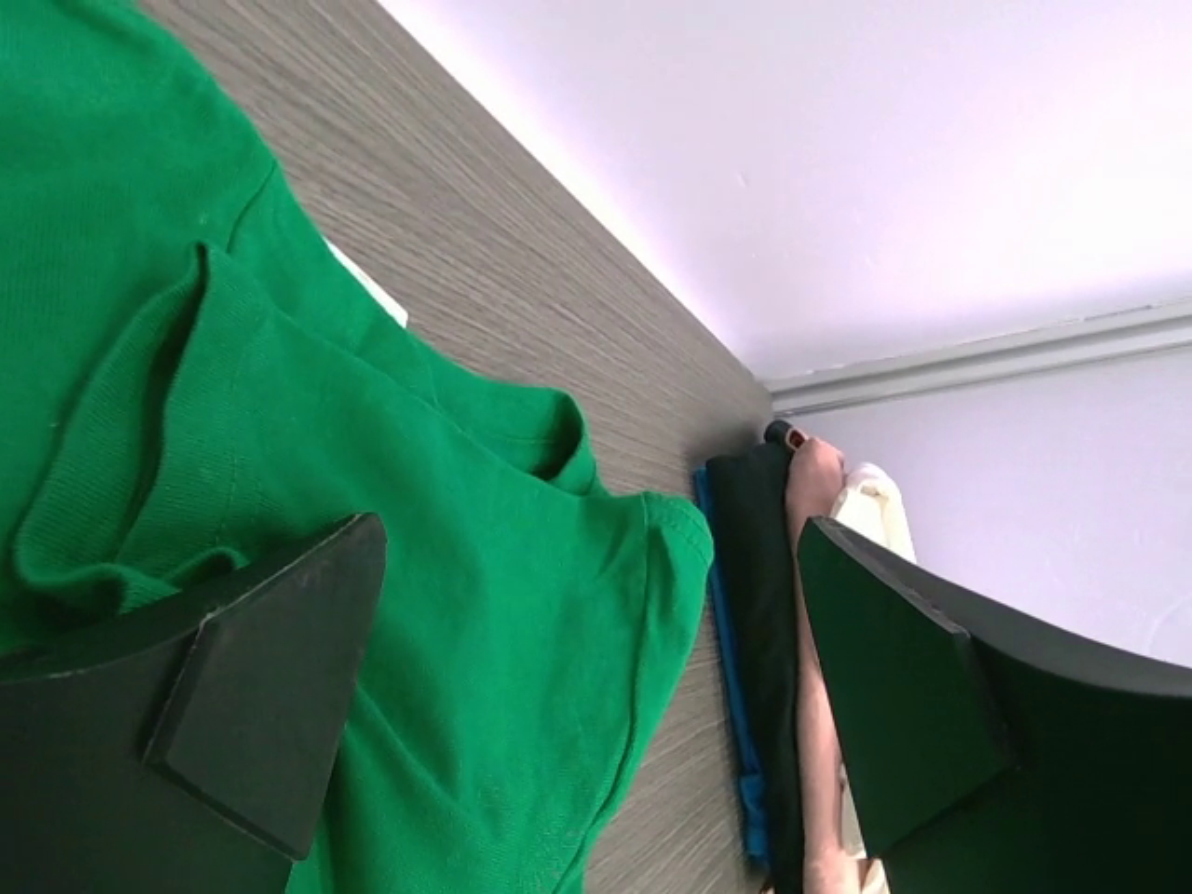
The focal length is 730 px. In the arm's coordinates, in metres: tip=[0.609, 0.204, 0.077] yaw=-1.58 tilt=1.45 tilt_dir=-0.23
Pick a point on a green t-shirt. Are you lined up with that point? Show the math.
Green t-shirt: at (213, 399)
Where the gripper would land if lowered straight down: (462, 555)
Gap right in the image ≈ -0.064 m
Gap up in the image ≈ 0.009 m
Image right, in the arm's axes = (cos(yaw), sin(yaw)) = (cos(-1.58), sin(-1.58)) = (-0.009, -1.000)
Image up, in the arm's axes = (-sin(yaw), cos(yaw)) = (1.000, -0.009)
Move = gap right * image right + gap up * image up = -0.064 * (-0.009, -1.000) + 0.009 * (1.000, -0.009) = (0.010, 0.064) m
Target = tip + move = (0.609, 0.204) + (0.010, 0.064) = (0.619, 0.268) m
Length of the move = sqrt(0.010^2 + 0.064^2) = 0.065 m
Lined up (within 0.02 m)? 0.065 >= 0.02, so no
